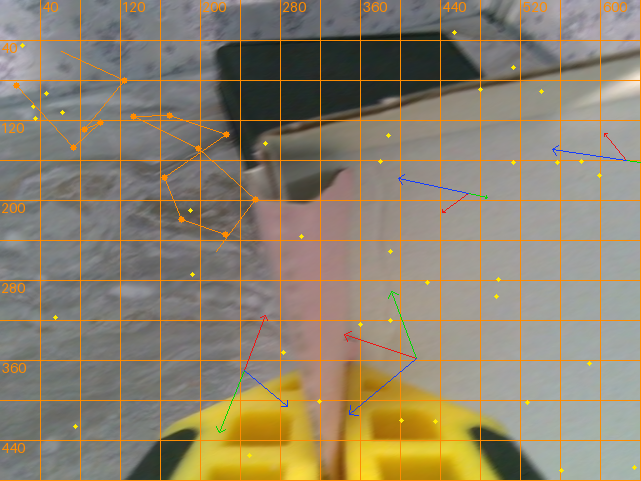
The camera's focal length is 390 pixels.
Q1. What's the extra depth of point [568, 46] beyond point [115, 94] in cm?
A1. 23.3

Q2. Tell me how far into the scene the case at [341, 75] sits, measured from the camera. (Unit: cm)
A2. 41.2

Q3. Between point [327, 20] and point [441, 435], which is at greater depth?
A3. point [327, 20]

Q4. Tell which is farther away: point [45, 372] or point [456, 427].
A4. point [45, 372]

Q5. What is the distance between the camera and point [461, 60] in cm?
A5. 46.7

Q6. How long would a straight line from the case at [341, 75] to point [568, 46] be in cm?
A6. 50.5

